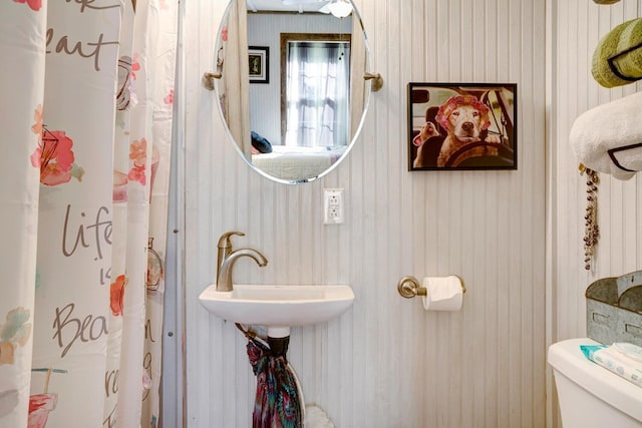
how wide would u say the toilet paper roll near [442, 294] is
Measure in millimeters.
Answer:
~114 millimeters
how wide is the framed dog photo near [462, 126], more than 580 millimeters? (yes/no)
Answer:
No
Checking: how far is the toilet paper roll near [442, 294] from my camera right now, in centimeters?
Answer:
~141.9 centimeters
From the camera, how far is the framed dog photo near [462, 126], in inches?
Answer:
~58.9 inches
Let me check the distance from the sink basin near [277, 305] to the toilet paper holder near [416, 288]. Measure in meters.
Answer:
~0.441 meters
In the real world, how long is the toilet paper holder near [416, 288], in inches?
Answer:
~7.9 inches
